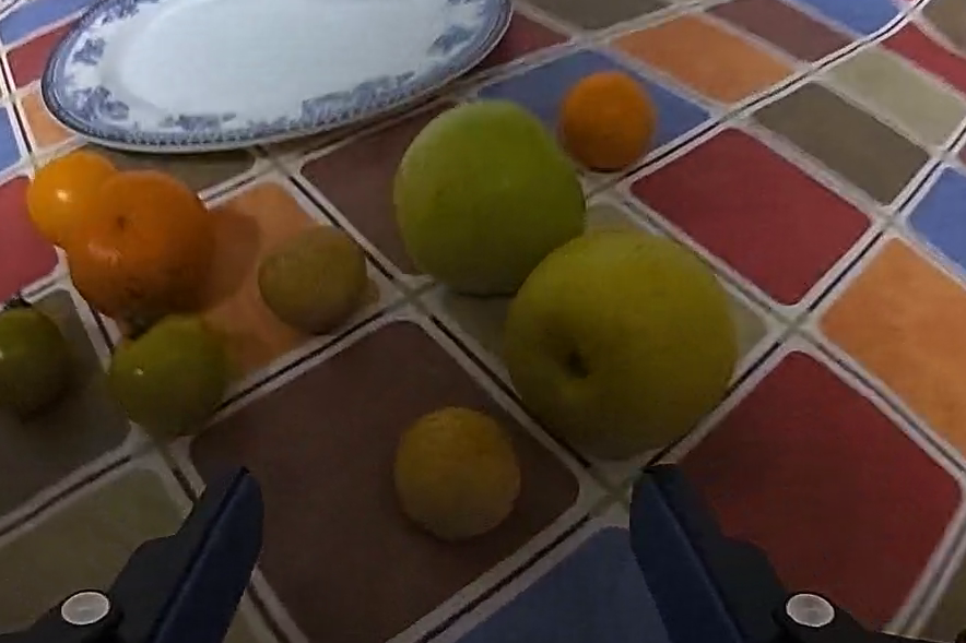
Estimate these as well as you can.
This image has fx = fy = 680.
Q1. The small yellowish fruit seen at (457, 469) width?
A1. 2.7 cm

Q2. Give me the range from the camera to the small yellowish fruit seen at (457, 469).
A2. 12.8 cm

